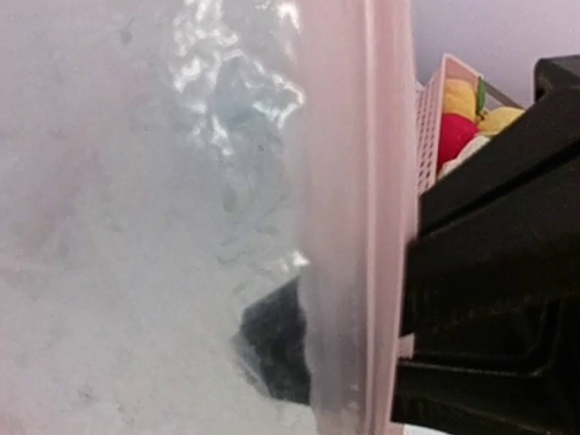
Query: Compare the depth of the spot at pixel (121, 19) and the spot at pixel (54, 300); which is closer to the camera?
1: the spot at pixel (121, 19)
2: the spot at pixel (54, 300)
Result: 2
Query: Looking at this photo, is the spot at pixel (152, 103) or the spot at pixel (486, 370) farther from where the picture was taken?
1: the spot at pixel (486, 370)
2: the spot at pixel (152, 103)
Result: 2
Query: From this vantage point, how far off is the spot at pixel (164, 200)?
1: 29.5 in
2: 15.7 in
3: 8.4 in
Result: 2
